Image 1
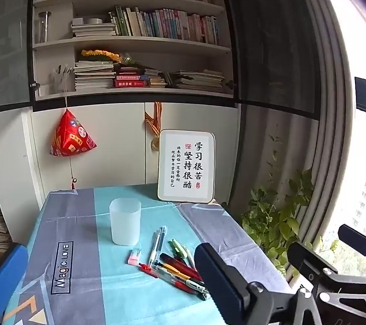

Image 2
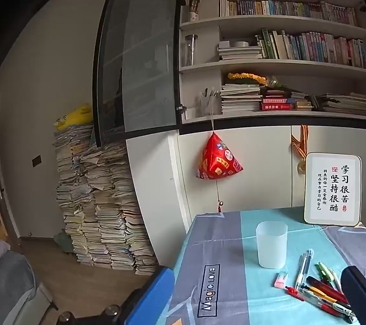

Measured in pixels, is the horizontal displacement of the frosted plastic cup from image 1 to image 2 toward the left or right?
Right

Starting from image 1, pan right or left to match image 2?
Left

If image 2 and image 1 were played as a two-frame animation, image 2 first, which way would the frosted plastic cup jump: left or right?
Left

